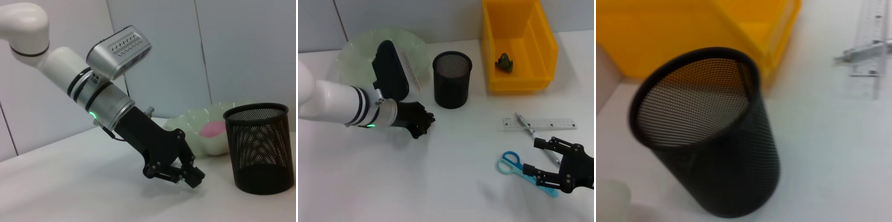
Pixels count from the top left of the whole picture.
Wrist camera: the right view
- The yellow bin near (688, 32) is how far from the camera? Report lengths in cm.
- 25 cm
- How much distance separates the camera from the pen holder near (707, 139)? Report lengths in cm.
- 14 cm
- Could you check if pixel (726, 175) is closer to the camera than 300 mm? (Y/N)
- Y
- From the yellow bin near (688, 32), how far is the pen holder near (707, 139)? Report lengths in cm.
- 14 cm
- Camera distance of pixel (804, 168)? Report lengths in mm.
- 231 mm
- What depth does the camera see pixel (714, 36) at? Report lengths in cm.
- 25 cm
